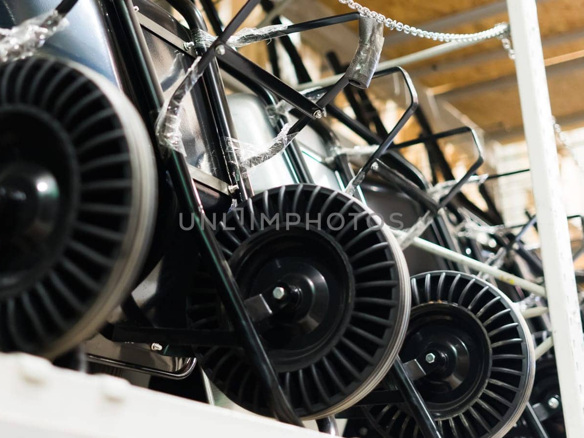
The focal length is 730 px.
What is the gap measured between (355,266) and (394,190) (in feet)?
3.47

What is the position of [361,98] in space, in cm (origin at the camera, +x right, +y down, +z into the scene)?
(26, -45, 272)

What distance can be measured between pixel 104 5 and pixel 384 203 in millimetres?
1081

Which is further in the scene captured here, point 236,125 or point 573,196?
point 573,196

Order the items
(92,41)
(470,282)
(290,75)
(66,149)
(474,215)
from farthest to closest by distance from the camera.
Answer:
(290,75) > (474,215) > (470,282) > (92,41) > (66,149)

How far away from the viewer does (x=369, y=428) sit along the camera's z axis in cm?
165

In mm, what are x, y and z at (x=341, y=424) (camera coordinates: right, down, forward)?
(135, 555, 1974)

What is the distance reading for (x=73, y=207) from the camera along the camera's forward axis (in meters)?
0.57

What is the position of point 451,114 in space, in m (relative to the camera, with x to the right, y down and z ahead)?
(0.71, -0.47, 3.25)

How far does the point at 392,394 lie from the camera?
1093mm

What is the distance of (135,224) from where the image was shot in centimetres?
57

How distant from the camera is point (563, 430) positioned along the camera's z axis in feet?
6.21

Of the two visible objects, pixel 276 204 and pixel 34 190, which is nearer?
pixel 34 190

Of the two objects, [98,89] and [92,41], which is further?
[92,41]

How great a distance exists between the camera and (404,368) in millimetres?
1180

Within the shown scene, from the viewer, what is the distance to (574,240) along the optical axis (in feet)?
12.0

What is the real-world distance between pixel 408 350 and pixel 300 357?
468mm

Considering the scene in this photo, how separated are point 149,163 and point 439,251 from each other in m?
1.11

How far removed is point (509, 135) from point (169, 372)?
2.71 metres

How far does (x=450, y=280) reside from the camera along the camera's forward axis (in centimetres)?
134

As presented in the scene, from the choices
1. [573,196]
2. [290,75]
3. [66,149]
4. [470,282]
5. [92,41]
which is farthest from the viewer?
[573,196]

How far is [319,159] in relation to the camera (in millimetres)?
1735

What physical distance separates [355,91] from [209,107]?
1.39 meters
